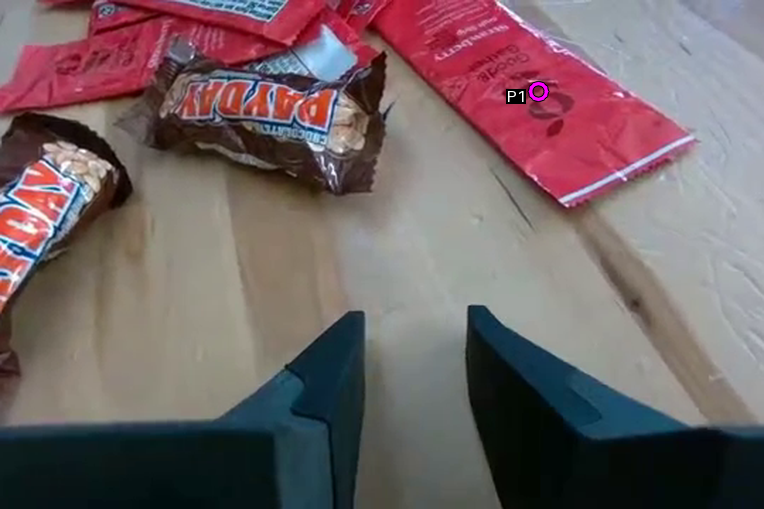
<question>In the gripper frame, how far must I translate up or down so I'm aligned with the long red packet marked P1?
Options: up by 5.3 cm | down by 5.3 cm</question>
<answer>up by 5.3 cm</answer>
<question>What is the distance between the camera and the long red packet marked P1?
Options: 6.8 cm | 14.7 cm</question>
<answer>14.7 cm</answer>
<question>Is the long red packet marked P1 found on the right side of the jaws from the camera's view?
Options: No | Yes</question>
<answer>Yes</answer>
